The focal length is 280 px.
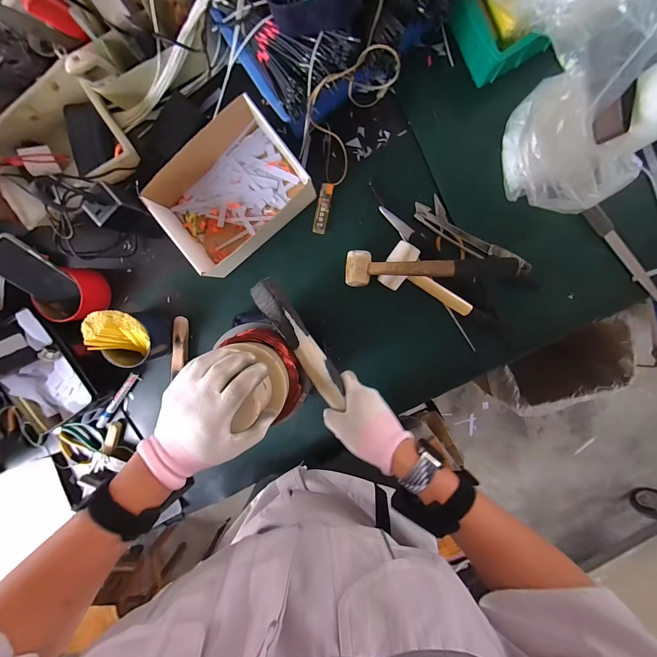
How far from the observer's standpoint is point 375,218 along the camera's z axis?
0.505 meters

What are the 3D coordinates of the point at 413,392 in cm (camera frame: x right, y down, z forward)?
(17.3, 13.1, 56.6)

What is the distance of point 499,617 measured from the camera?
0.252 m

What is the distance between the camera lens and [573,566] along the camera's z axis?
279 millimetres

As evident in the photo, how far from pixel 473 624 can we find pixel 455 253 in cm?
47.6

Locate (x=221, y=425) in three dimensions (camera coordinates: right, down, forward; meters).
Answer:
(-0.108, 0.099, 0.284)

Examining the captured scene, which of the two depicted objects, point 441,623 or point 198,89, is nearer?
point 441,623

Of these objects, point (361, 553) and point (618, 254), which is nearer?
point (361, 553)

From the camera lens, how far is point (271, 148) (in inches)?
20.03

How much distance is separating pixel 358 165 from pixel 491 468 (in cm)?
153.7

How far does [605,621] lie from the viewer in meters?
0.234

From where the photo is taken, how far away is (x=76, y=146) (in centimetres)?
51.1

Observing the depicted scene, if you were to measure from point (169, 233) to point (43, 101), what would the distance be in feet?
1.055

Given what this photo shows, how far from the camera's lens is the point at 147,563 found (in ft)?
4.489

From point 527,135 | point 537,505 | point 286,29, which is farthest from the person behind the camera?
point 537,505

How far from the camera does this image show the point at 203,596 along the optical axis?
24.2 centimetres

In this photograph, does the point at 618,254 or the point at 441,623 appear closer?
the point at 441,623

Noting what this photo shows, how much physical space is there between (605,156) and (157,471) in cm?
72.4

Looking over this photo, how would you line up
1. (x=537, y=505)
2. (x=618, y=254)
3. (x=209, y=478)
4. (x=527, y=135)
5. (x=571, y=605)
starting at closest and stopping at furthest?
(x=571, y=605)
(x=527, y=135)
(x=618, y=254)
(x=209, y=478)
(x=537, y=505)

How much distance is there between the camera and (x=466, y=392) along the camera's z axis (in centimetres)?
128.2

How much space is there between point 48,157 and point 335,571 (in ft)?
2.586

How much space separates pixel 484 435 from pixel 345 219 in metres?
1.323

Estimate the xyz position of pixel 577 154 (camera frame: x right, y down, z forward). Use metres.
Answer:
(0.378, -0.264, 0.423)
